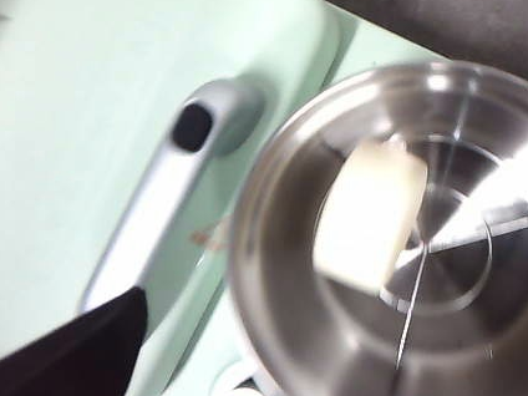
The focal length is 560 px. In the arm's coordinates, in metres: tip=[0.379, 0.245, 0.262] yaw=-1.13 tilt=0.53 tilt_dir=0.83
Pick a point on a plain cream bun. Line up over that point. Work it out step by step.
Plain cream bun: at (364, 213)
Spot straight below the gripper: (411, 266)
Gap right in the image ~ -0.013 m
Gap up in the image ~ 0.023 m
Image right, in the arm's axes = (cos(yaw), sin(yaw)) = (cos(-1.13), sin(-1.13)) = (0.427, -0.904)
Image up, in the arm's axes = (-sin(yaw), cos(yaw)) = (0.904, 0.427)
Move = gap right * image right + gap up * image up = -0.013 * (0.427, -0.904) + 0.023 * (0.904, 0.427) = (0.015, 0.022) m
Goal = tip + move = (0.379, 0.245) + (0.015, 0.022) = (0.394, 0.267) m
Length of the move = sqrt(0.015**2 + 0.022**2) = 0.027 m
Lined up before the move (within 0.02 m)? 0.027 >= 0.02, so no
